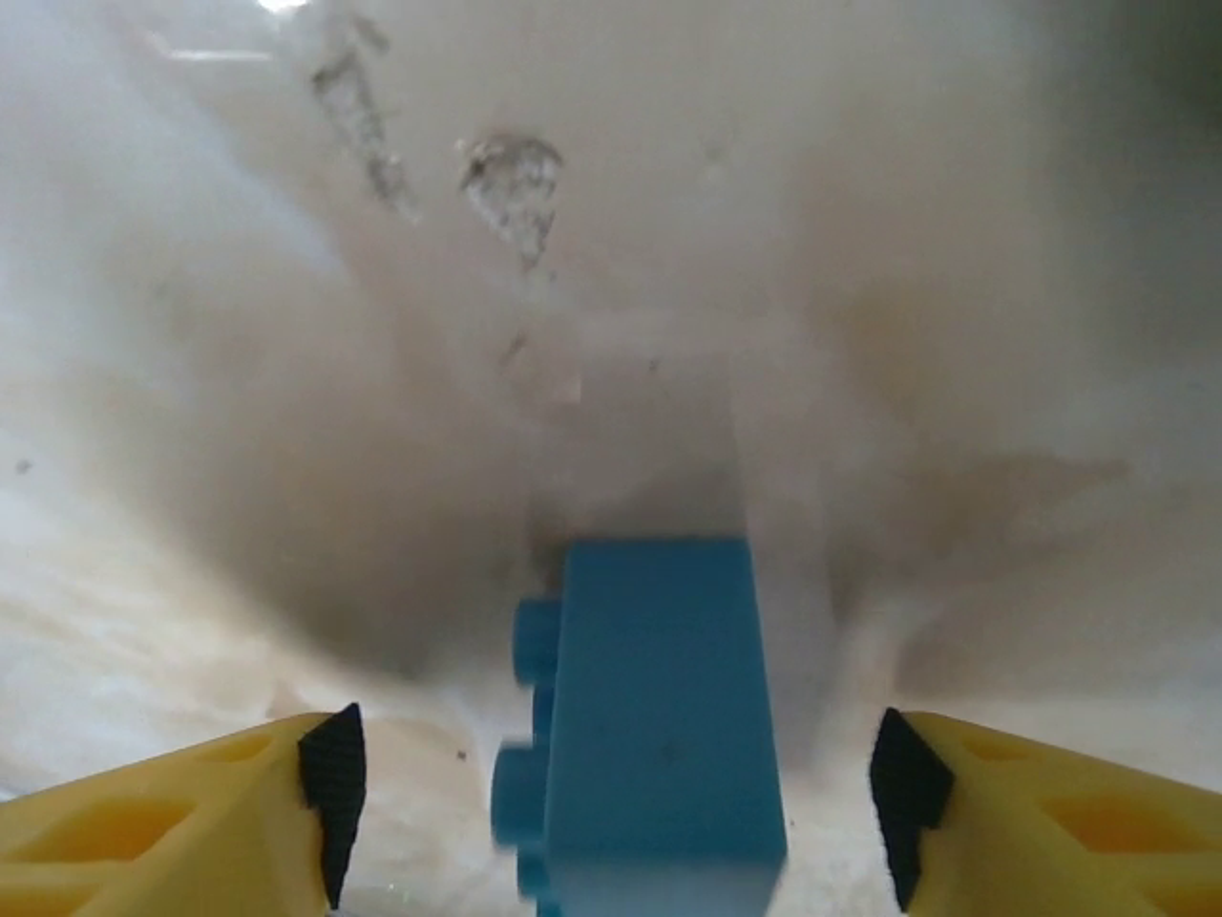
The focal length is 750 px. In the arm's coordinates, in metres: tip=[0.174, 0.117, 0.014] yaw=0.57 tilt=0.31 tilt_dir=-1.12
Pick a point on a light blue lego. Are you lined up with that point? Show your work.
Light blue lego: pixel (657, 719)
Going straight down, the gripper lands at: (618, 683)
Error right in the picture ≈ 0.003 m
Error up in the picture ≈ 0.029 m, ignoring height (the point only appears below the landing spot because of the viewpoint)
Picture right, in the arm's axes = (cos(yaw), sin(yaw)) = (cos(0.57), sin(0.57)) = (0.842, 0.540)
Picture up, in the arm's axes = (-sin(yaw), cos(yaw)) = (-0.540, 0.842)
Move = error right × picture right + error up × picture up = 0.003 × (0.842, 0.540) + 0.029 × (-0.540, 0.842) = (-0.013, 0.026) m
New position = tip + move = (0.174, 0.117) + (-0.013, 0.026) = (0.161, 0.143) m
Length of the move = √((-0.013)² + 0.026²) = 0.029 m
Lined up (within 0.02 m)? 0.029 ≥ 0.02, so no
